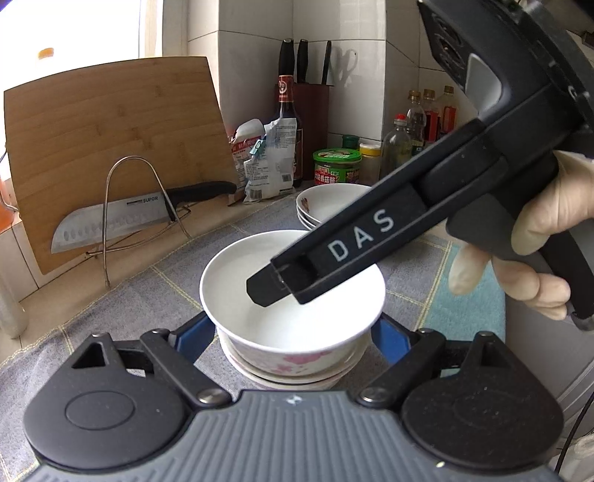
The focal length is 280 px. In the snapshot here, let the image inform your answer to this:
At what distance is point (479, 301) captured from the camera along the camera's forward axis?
10.86 inches

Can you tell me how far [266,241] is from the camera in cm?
20.1

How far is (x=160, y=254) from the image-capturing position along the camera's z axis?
0.363m

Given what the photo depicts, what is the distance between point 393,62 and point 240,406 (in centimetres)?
71.1

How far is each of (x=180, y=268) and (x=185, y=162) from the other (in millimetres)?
162

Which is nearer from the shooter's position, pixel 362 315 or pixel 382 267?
pixel 362 315

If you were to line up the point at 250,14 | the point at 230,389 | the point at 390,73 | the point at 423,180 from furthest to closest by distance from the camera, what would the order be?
the point at 390,73, the point at 250,14, the point at 230,389, the point at 423,180

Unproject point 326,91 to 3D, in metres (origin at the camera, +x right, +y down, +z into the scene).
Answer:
(0.073, -0.360, 0.558)

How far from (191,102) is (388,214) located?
427 mm

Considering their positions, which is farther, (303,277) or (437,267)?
(437,267)

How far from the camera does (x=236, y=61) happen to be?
470 mm

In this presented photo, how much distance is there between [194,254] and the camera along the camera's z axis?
0.367m

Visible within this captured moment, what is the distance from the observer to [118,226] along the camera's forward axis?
0.986 feet

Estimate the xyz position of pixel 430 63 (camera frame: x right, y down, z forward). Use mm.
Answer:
(483, -656, 728)

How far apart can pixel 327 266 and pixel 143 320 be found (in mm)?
254

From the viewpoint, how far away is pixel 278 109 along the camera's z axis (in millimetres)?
515

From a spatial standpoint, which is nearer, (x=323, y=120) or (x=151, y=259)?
(x=151, y=259)

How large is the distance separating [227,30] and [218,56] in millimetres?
66

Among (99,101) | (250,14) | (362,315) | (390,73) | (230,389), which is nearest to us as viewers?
(362,315)

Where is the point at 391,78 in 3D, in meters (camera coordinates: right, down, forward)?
(0.226, -0.397, 0.529)

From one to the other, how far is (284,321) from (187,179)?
0.292 meters

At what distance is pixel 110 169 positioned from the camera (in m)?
0.291

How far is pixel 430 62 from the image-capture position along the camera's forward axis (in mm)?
727
